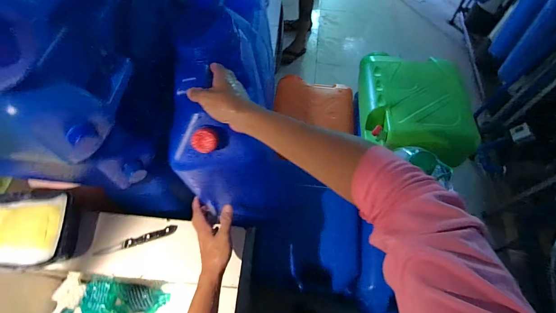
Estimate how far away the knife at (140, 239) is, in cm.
66.1
